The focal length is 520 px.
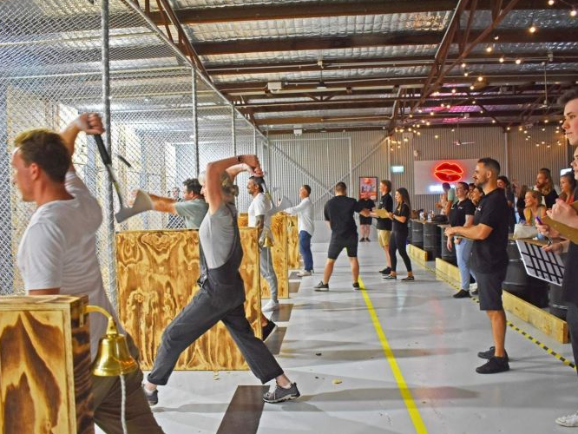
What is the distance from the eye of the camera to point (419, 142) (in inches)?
839

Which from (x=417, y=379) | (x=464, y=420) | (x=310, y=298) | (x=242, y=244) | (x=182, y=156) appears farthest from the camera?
(x=182, y=156)

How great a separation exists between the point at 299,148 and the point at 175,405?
1767 centimetres

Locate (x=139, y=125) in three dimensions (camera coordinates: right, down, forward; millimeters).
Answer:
(-3734, -2283, 12983)

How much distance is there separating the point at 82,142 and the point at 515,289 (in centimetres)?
705

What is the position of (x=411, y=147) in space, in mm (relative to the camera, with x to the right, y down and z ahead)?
(5040, -2831, 21323)

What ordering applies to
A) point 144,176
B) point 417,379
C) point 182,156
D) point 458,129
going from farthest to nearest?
point 458,129 → point 182,156 → point 144,176 → point 417,379

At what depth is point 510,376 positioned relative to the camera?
454 centimetres

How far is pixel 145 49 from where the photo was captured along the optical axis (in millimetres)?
9169

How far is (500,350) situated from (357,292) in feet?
13.8

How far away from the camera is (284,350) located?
5.59 meters

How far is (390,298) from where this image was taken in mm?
8302

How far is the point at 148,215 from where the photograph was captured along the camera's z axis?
418 inches

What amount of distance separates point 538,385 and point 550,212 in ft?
8.11

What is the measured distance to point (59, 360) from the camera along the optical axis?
1.48 m

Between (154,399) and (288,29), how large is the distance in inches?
274

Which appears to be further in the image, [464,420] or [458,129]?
[458,129]

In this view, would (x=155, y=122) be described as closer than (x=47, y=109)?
No

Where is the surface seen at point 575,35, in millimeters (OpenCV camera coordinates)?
(5140, -3258, 9309)

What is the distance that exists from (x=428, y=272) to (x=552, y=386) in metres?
6.75

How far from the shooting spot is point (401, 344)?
569 centimetres

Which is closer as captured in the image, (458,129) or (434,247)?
(434,247)

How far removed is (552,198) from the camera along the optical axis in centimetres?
896
